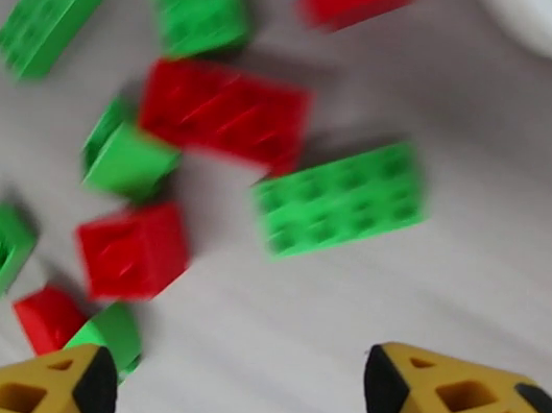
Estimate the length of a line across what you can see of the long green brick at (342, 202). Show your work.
True size: about 3.1 cm
Endpoints: (331, 162), (353, 241)
Size in pixels = sqrt((353 - 331)^2 + (241 - 162)^2) = 82 px
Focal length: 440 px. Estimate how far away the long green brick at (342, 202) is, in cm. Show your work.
Depth = focal length * true size / size in pixels = 440 * 3.1 / 82 = 16.6 cm
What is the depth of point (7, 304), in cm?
24.0
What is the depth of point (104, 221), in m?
0.17
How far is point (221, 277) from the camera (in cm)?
19.7
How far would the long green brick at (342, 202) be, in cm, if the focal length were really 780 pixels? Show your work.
Depth = focal length * true size / size in pixels = 780 * 3.1 / 82 = 29.5 cm
